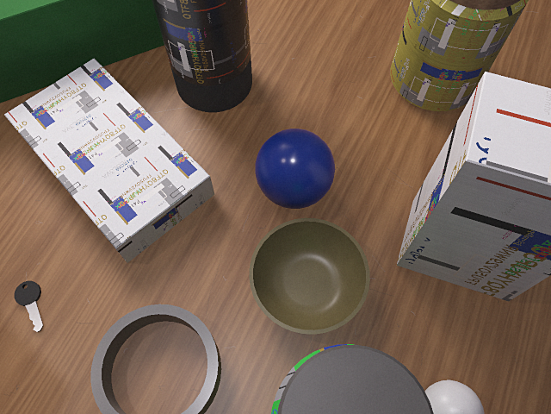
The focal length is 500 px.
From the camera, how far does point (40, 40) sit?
452mm

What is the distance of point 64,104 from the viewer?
0.446 m

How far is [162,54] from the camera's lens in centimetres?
51.7

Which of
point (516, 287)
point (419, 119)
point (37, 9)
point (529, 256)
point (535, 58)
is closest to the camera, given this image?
point (529, 256)

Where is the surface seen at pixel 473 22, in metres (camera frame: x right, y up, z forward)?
(0.149, 0.139, 0.379)

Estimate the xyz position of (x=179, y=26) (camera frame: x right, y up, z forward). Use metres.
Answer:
(-0.074, 0.140, 0.389)

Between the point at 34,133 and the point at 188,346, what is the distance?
8.92 inches

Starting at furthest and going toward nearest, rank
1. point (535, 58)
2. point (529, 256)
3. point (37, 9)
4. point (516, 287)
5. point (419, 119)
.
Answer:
point (535, 58) → point (419, 119) → point (37, 9) → point (516, 287) → point (529, 256)

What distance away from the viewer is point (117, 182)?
0.413m

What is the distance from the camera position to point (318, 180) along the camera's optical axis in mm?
394

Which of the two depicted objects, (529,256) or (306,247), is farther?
(306,247)

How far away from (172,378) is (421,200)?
23.4 centimetres

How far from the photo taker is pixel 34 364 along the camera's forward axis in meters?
0.385

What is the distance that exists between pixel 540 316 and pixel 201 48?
0.347m

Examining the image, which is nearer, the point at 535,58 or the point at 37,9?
the point at 37,9

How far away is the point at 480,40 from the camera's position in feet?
1.294

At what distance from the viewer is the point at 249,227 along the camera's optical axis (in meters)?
0.434

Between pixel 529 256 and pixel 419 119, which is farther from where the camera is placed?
pixel 419 119

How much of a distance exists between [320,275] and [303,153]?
101 millimetres

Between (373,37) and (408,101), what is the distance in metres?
0.091

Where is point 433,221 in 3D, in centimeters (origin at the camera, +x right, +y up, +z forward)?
(10.5, -0.9, 33.2)

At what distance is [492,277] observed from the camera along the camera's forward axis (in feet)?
1.231

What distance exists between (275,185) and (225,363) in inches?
5.59
